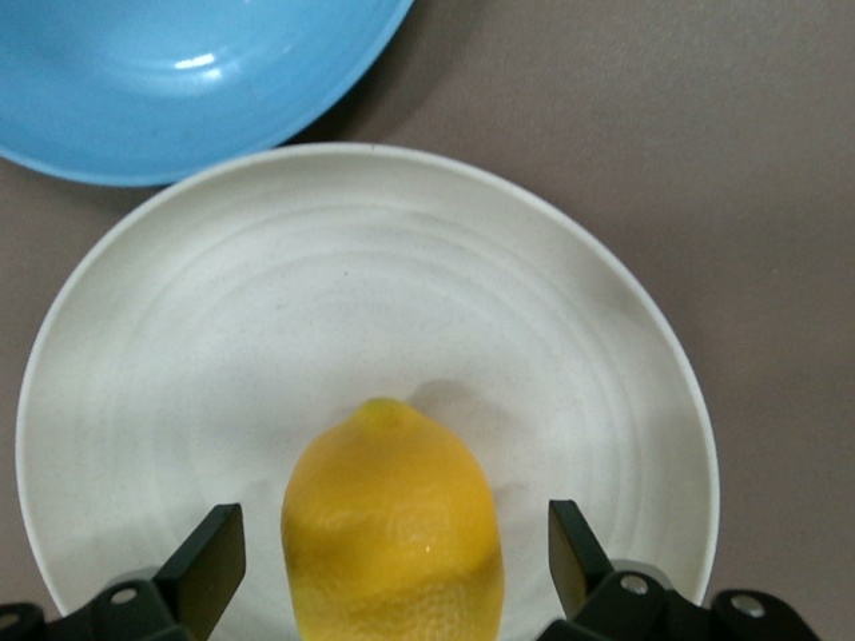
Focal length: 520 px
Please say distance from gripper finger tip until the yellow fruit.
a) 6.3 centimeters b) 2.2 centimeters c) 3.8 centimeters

c

